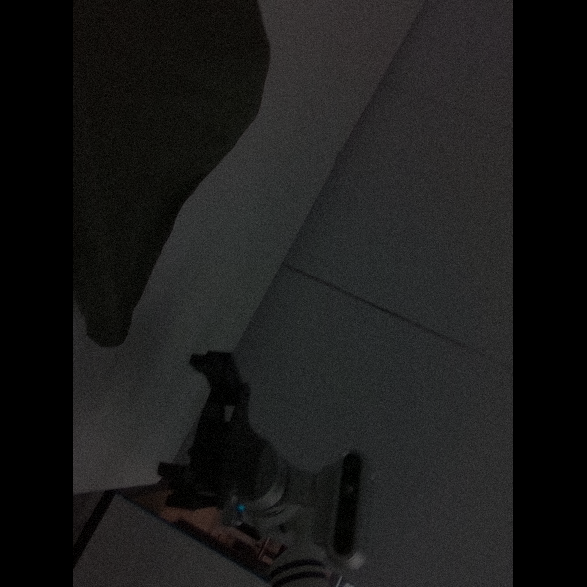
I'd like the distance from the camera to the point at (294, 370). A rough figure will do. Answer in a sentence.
The point at (294, 370) appears at a camera distance of 0.90 m.

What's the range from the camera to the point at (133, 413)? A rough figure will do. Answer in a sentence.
The distance between the lens and the point at (133, 413) is 0.59 m.

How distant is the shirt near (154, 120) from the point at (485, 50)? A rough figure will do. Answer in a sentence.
The Euclidean distance from the point at (485, 50) to the shirt near (154, 120) measures 0.85 m.

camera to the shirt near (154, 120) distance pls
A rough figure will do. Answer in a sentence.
The shirt near (154, 120) sits 0.36 m from the camera.

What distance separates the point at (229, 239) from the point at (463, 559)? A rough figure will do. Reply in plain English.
Straight-line distance, the point at (229, 239) to the point at (463, 559): 0.57 m.

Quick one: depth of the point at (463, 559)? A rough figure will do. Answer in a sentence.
In this image, the depth of the point at (463, 559) is roughly 0.81 m.

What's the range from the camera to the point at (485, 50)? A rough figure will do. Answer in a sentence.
The estimated depth of the point at (485, 50) from the camera is 1.02 m.

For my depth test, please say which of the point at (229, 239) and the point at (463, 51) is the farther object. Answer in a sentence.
Between the point at (463, 51) and the point at (229, 239), the one that lies farther from the camera is the point at (463, 51).

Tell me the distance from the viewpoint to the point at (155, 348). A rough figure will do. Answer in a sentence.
The depth of the point at (155, 348) is 0.56 m.

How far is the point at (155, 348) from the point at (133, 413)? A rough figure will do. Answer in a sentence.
A straight line from the point at (155, 348) to the point at (133, 413) would be 0.08 m long.

